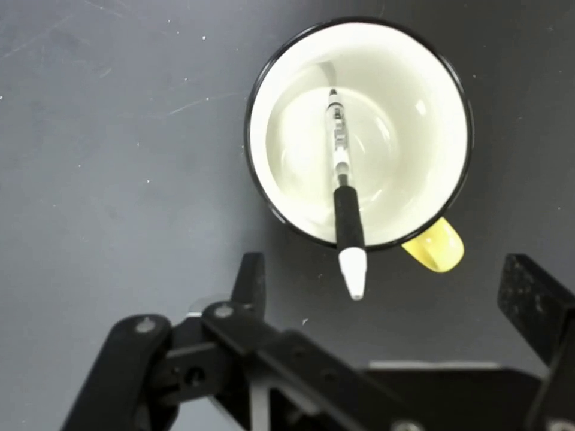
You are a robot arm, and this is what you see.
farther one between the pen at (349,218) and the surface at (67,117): The surface at (67,117)
